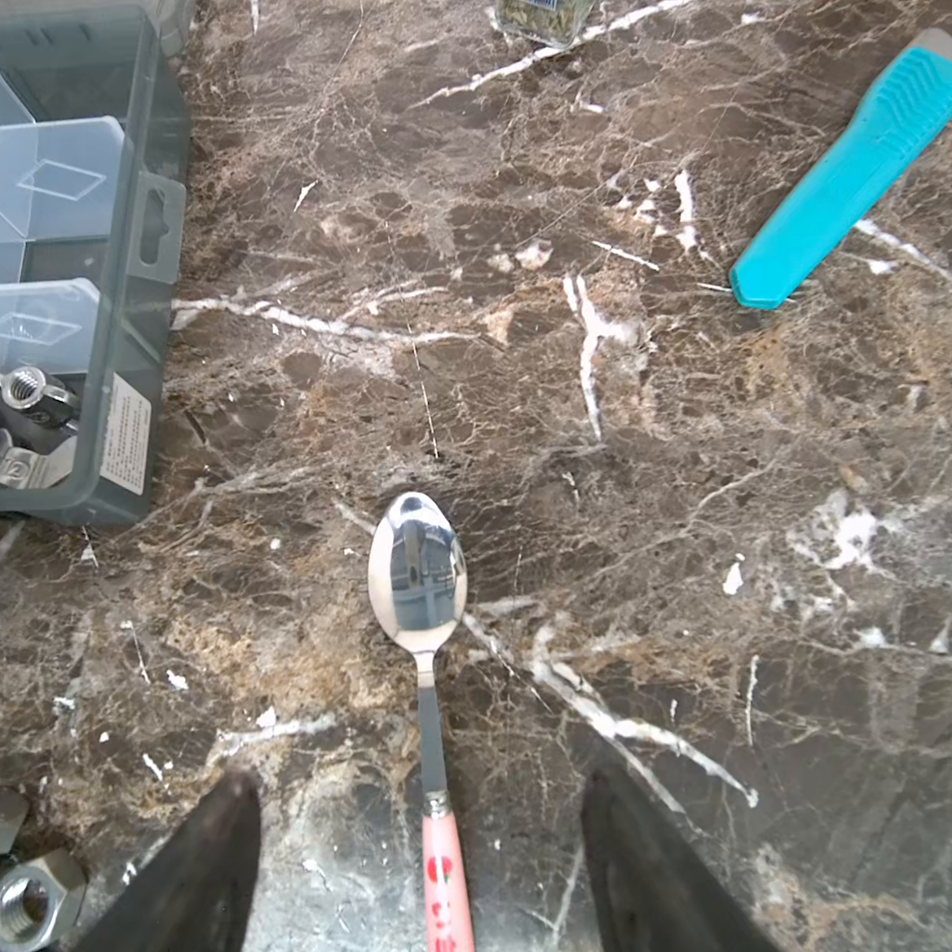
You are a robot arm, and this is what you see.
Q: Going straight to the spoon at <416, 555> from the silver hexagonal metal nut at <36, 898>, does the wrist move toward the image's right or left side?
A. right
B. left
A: A. right
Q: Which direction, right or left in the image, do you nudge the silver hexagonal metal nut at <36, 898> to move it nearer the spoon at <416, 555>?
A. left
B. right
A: B. right
